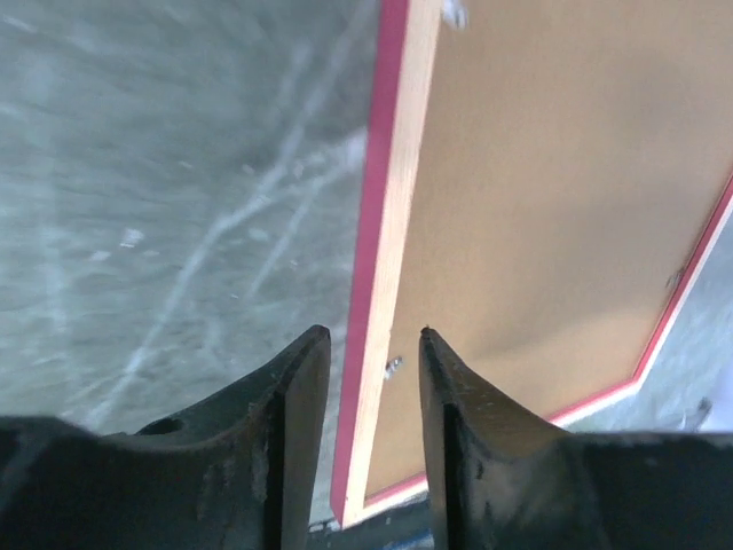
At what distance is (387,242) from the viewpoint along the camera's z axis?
0.736 feet

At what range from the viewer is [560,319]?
0.355 m

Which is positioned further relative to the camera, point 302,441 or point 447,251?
point 447,251

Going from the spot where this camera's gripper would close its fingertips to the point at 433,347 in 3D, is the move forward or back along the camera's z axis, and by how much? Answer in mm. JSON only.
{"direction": "back", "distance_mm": 27}

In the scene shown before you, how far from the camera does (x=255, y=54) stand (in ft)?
0.570

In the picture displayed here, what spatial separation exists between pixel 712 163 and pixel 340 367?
12.21 inches

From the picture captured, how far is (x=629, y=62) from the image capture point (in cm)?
25.8

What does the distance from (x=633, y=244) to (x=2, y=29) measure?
36.9 centimetres

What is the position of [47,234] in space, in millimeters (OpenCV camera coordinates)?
(-108, -14, 172)

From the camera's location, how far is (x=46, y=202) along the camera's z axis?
16.7 centimetres

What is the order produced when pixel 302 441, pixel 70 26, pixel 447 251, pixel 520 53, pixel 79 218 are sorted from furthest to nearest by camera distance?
1. pixel 447 251
2. pixel 520 53
3. pixel 79 218
4. pixel 70 26
5. pixel 302 441

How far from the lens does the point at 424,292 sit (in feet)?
0.871

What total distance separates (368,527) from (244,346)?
0.230 metres

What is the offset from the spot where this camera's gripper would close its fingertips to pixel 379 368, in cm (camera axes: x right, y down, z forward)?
(0.6, 3.2, 12.0)

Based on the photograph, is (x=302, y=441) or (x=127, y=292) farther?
(x=127, y=292)

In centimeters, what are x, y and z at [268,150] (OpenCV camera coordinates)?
(-3.8, -4.8, 19.4)

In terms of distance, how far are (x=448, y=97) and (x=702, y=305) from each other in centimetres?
45.1

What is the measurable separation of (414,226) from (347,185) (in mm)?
39

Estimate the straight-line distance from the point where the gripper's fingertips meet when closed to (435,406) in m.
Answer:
0.046

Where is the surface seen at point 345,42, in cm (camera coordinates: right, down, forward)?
(-0.8, -8.7, 18.6)

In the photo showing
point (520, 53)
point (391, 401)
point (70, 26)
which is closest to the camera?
point (70, 26)

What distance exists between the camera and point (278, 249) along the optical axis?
0.219 m

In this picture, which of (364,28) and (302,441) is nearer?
(302,441)

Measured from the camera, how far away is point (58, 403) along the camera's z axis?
0.678ft

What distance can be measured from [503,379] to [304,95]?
0.253 meters

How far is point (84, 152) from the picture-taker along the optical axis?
16.5 cm

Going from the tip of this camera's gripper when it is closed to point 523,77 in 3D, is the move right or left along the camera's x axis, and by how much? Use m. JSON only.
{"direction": "right", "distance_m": 0.072}
